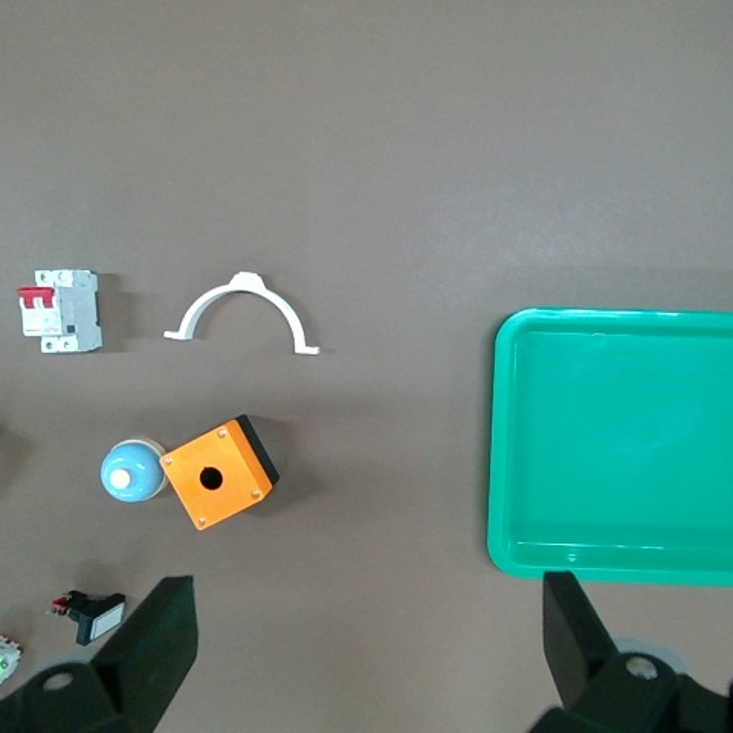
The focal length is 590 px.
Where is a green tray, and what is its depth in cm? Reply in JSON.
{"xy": [671, 443], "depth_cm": 58.3}
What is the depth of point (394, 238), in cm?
57.5
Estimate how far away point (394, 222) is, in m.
0.573
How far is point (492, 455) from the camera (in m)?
0.565
